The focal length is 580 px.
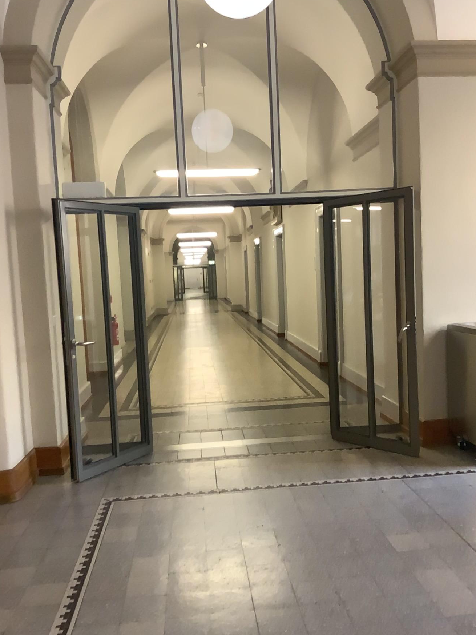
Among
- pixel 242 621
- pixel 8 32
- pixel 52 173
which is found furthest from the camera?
pixel 52 173

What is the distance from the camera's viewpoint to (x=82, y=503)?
3.90m

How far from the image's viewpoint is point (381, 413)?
4810 millimetres

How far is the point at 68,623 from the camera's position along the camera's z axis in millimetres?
2569

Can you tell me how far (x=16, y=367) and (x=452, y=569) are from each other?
3.08 metres

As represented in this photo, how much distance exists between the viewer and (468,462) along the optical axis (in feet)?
14.4

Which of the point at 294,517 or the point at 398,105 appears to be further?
the point at 398,105

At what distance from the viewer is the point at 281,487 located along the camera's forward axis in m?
4.03

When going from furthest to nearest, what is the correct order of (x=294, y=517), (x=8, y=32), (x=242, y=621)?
(x=8, y=32), (x=294, y=517), (x=242, y=621)

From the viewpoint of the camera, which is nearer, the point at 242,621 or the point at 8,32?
the point at 242,621

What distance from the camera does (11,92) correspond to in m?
4.19

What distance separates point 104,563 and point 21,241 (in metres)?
2.40

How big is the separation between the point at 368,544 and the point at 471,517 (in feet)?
2.39

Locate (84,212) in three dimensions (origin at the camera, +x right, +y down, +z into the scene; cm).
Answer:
(-118, -81, 449)

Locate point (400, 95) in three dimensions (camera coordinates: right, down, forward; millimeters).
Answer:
(1359, -1855, 4823)

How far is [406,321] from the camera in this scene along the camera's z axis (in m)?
4.48

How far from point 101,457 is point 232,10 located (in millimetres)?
3367

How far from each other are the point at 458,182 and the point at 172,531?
3472 millimetres

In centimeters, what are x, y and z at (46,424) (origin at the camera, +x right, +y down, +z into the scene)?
(-152, 85, 464)

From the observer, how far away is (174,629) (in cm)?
249

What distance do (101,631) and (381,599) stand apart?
49.0 inches

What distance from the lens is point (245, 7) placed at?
119 inches

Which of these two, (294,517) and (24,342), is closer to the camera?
(294,517)
